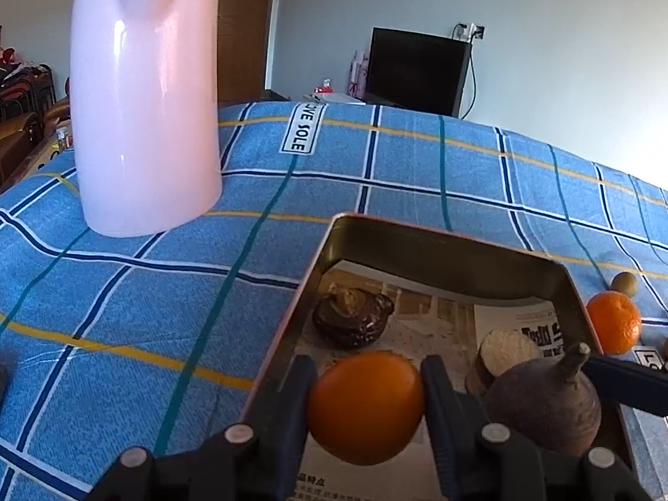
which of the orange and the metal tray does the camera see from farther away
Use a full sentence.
Checking the orange against the metal tray, the farther from the camera turns out to be the metal tray.
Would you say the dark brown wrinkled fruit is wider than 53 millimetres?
nope
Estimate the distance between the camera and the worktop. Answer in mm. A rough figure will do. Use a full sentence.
In this image, the depth of the worktop is roughly 186 millimetres.
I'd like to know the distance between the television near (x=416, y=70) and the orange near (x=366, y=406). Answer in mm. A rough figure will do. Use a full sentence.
As the crow flies, the television to the orange is 1841 millimetres.
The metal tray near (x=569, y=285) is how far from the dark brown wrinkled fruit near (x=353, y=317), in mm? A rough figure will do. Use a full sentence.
As the crow flies, the dark brown wrinkled fruit to the metal tray is 128 millimetres.
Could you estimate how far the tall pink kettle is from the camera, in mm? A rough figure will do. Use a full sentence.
The tall pink kettle lies at roughly 187 millimetres from the camera.
